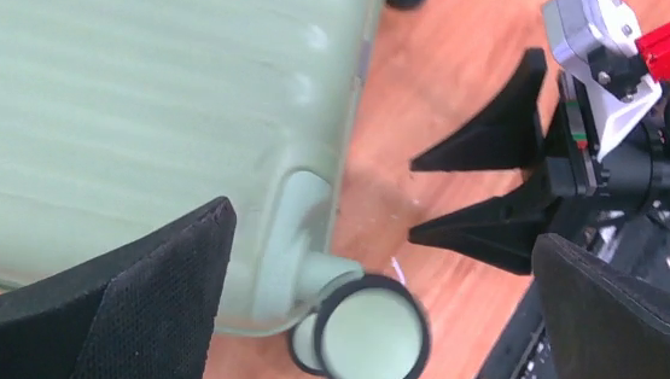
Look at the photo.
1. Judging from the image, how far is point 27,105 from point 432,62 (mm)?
About 404 millimeters apart.
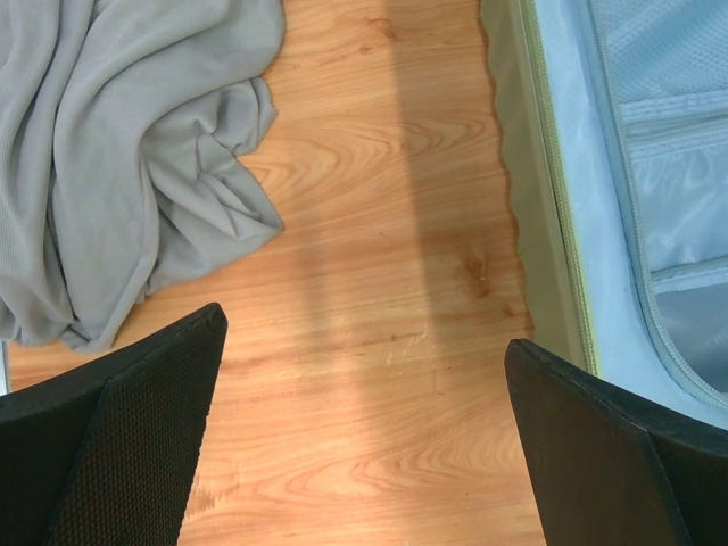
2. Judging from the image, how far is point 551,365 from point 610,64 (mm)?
About 181 millimeters apart.
